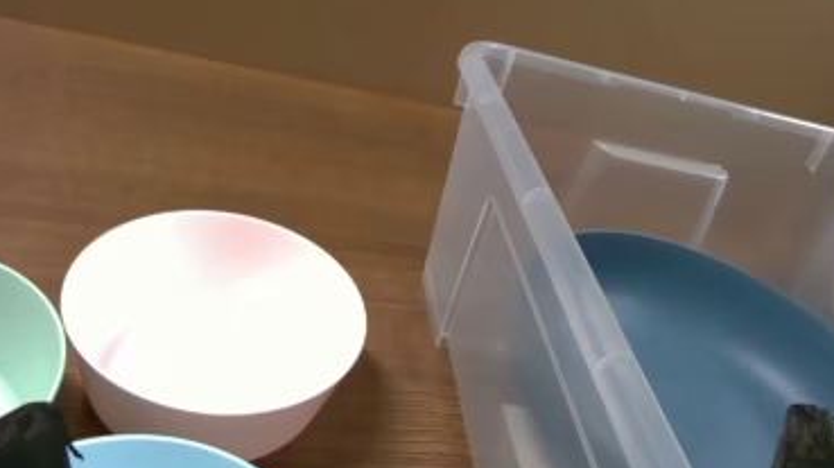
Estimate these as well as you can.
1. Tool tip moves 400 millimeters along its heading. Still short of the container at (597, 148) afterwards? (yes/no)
no
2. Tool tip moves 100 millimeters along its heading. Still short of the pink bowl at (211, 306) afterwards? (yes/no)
yes
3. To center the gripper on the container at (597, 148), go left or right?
Right, no doubt.
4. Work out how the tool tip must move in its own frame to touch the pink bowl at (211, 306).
Move the gripper 0.101 meters to the left, 0.132 meters down and 0.212 meters forward.
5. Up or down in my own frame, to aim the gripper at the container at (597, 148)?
Go down.
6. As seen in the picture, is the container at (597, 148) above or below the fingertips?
The container at (597, 148) appears above the fingertips in the picture.
